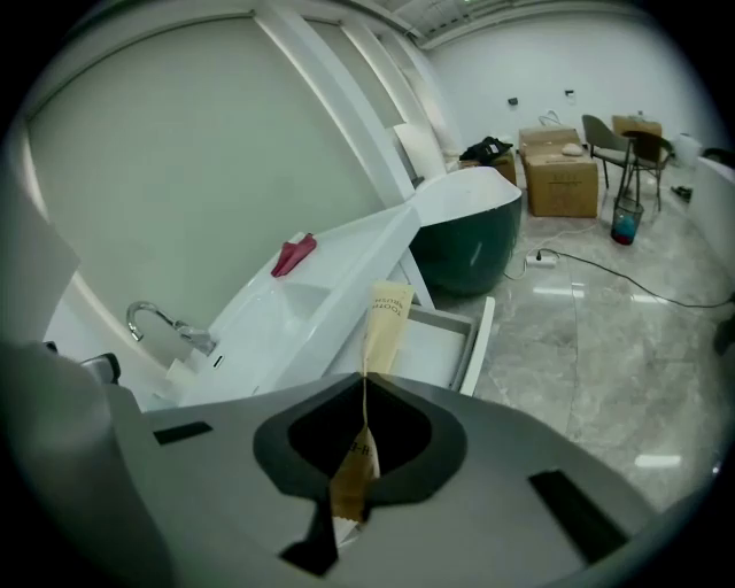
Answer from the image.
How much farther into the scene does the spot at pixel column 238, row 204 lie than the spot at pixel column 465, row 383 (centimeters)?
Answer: Around 39.1 centimetres
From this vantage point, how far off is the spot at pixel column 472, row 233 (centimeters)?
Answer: Around 48.5 centimetres
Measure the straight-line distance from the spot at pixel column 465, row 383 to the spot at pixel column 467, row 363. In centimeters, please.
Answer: Around 6.2 centimetres
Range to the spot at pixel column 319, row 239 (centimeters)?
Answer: Around 56.5 centimetres
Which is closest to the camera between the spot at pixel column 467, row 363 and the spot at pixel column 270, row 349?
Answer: The spot at pixel column 467, row 363
